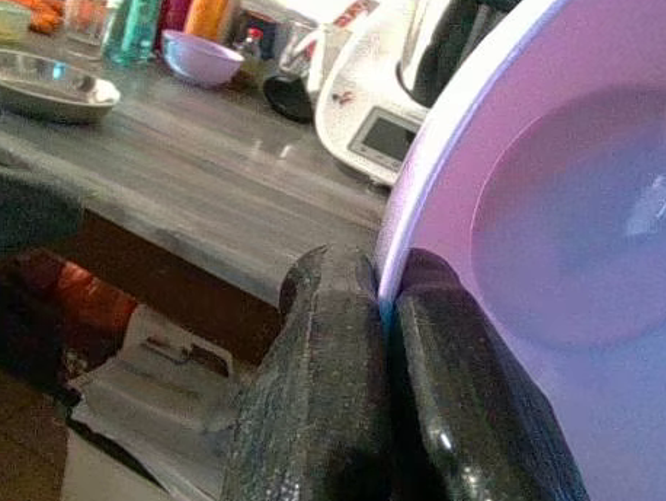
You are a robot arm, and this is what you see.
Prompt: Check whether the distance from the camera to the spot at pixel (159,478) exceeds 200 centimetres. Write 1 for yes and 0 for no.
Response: 0

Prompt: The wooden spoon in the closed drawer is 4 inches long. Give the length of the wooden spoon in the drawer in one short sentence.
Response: The wooden spoon is 4 inches long.

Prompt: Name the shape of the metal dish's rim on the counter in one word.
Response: Round

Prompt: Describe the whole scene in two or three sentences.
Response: A gripper with two black fingers holds the rim of a light purple bowl close to the camera. Behind it is a grey countertop with a metal dish, a smaller purple bowl, some bottles and a white appliance with a small screen. Below the counter is a darker area with a white container.

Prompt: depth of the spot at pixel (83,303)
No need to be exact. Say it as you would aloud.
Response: one hundred thirteen centimetres

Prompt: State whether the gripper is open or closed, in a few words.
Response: Closed on a bowl's rim

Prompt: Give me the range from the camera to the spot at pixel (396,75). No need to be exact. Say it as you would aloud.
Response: eighty-three centimetres

